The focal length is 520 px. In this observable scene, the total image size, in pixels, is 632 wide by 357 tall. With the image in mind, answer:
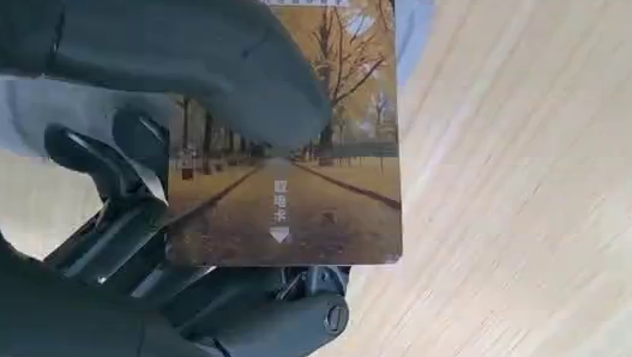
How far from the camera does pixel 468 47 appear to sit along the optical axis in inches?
7.21

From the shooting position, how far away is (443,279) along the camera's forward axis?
252 millimetres

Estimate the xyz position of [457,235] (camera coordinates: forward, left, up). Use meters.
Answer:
(0.234, -0.064, -0.026)

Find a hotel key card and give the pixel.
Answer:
(301, 199)

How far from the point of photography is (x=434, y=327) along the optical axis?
27.3 centimetres

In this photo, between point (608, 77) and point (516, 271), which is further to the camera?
point (516, 271)

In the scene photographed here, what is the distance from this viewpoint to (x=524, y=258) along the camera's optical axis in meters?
0.25

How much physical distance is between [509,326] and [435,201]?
0.354ft

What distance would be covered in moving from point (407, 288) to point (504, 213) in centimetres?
5.8

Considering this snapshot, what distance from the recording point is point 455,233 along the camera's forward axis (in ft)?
0.77

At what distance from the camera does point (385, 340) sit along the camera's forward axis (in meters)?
0.27

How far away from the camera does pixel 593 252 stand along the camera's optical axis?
0.839 feet

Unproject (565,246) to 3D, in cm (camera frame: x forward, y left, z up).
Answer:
(25.0, -12.0, -3.3)

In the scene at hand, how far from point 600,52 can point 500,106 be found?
3.9 centimetres

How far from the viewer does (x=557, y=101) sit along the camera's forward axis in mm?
201
